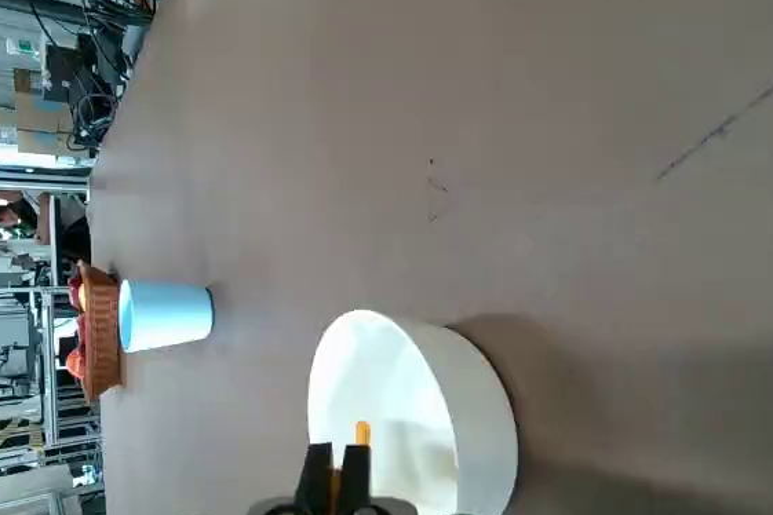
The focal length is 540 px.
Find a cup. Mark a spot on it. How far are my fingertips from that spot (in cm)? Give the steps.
Where the fingertips would meet: at (343, 467), depth ≈ 15.6 cm
Cup: at (160, 313), depth ≈ 53.1 cm
Forward = object depth - fingertip depth = 53.1 - 15.6 = 37.5 cm
Right of the fingertips ≈ -20.3 cm
Down from the fingertips ≈ -2.2 cm
Distance = √(forward² + right² + down²) = √(37.5² + (-20.3)² + (-2.2)²) = 42.7 cm
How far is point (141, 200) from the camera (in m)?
0.876
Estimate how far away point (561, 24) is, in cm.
20.1
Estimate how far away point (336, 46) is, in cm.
34.1
